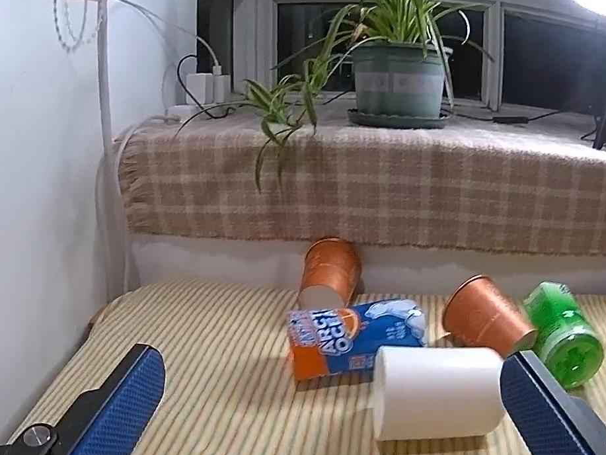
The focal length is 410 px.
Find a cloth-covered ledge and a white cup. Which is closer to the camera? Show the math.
Cloth-covered ledge: pixel (468, 186), depth ≈ 45.1 cm
White cup: pixel (424, 391), depth ≈ 25.8 cm
Compare the depths: 25.8 < 45.1
Answer: white cup
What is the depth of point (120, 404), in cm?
8.1
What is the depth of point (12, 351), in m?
0.319
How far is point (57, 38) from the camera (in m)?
0.350
